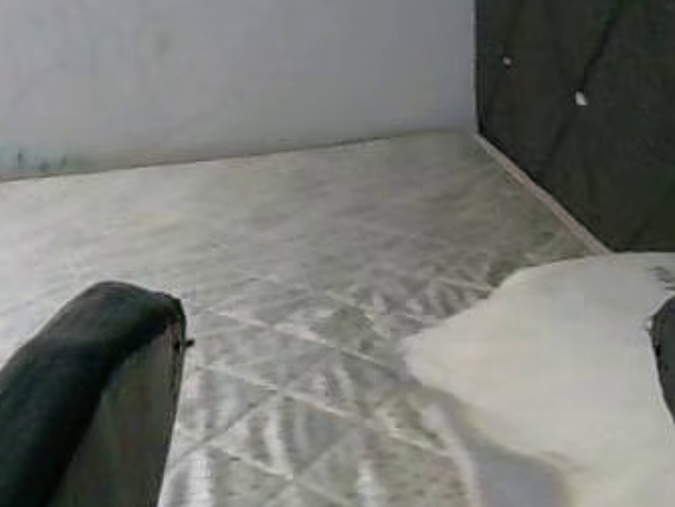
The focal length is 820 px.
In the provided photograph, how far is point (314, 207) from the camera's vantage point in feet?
3.836

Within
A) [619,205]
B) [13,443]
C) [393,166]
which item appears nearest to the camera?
[13,443]

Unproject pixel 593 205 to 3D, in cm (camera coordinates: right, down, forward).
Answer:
(31.4, -5.9, 100.4)

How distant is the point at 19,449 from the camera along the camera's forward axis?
0.216 feet

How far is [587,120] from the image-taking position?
0.996 meters

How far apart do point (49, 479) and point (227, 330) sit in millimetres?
824

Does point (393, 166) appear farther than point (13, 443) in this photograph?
Yes

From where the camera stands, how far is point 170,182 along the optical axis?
1.293 m

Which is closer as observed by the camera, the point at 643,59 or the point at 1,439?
the point at 1,439

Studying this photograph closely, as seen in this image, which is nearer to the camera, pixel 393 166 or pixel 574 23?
pixel 574 23

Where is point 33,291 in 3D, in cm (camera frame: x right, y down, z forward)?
(-36.2, 4.6, 99.0)

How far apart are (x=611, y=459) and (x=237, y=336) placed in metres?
0.490

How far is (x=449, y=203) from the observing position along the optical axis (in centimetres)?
114.2

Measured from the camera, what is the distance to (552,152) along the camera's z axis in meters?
1.110

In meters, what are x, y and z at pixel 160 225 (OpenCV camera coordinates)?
(-0.245, -0.039, 1.148)

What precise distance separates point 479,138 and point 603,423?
0.943 m

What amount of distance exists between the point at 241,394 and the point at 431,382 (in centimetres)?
21.5

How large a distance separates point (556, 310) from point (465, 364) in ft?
0.264

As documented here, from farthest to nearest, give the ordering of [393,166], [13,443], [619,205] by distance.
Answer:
[393,166] → [619,205] → [13,443]

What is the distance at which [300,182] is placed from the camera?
4.113ft

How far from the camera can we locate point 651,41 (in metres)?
0.833

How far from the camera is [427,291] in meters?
0.925

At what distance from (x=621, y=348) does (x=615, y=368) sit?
2.0cm
